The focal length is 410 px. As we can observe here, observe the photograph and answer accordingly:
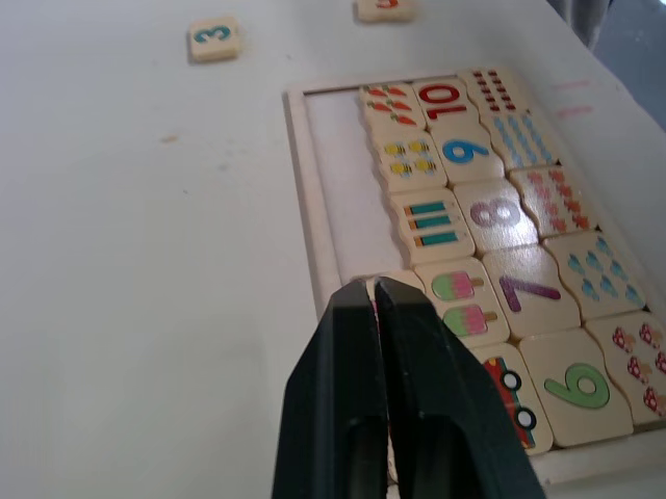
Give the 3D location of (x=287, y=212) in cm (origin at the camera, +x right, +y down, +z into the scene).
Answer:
(-2.0, -1.5, 17.9)

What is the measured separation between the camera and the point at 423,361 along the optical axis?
0.07 m

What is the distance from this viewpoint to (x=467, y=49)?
0.24 metres

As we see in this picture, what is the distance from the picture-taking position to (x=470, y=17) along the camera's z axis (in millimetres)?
259

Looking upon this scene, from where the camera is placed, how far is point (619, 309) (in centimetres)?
15.3

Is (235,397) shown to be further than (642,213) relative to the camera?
No

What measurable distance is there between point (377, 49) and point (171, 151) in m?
0.13

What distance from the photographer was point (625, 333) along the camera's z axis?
148 millimetres

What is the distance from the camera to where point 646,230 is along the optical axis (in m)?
0.18

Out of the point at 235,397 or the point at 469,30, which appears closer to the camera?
the point at 235,397

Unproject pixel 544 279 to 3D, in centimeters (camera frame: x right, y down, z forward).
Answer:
(8.2, 1.2, 15.8)

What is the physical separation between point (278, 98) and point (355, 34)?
0.07 meters

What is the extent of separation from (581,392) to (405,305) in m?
0.10

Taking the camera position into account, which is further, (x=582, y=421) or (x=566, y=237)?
(x=566, y=237)

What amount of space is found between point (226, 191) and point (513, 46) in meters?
0.19

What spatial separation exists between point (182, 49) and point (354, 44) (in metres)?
0.10

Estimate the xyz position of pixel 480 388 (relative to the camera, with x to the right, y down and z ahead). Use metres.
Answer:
(0.023, 0.022, 0.065)

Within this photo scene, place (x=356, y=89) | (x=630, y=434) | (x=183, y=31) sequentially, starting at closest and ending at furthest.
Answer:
(x=630, y=434)
(x=356, y=89)
(x=183, y=31)

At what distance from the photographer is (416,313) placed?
7.9 centimetres

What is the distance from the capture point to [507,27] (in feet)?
0.83

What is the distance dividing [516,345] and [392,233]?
0.206 feet

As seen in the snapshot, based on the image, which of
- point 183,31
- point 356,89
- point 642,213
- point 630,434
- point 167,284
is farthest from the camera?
point 183,31

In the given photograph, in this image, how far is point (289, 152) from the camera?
7.73 inches
